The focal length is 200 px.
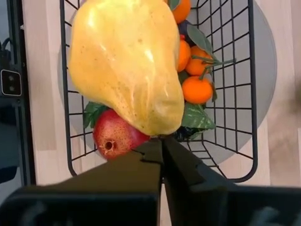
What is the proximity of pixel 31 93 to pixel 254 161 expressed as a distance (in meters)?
0.385

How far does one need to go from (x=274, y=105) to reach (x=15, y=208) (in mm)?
395

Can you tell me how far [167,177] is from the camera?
0.085m

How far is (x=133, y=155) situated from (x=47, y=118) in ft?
1.142

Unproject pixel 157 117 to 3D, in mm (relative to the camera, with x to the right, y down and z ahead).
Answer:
(3, 3, 114)

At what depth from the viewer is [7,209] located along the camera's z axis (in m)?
0.033

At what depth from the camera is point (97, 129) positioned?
26.1 centimetres

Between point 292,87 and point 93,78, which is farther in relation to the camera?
point 292,87

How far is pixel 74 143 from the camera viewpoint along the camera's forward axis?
36.8cm

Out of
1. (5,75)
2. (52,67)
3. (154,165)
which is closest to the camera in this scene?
(154,165)

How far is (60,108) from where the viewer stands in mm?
371

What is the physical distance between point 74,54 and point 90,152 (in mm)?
260

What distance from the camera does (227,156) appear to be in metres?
0.358

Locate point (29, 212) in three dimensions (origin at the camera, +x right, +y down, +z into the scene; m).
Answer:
(-0.021, 0.018, 0.034)

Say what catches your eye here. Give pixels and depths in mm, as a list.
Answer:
- yellow pear [127,61]: 118 mm
- red fruit [114,139]: 253 mm

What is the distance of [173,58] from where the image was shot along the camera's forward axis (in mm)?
123

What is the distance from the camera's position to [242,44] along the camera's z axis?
351 mm

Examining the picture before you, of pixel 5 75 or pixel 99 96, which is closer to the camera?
pixel 99 96
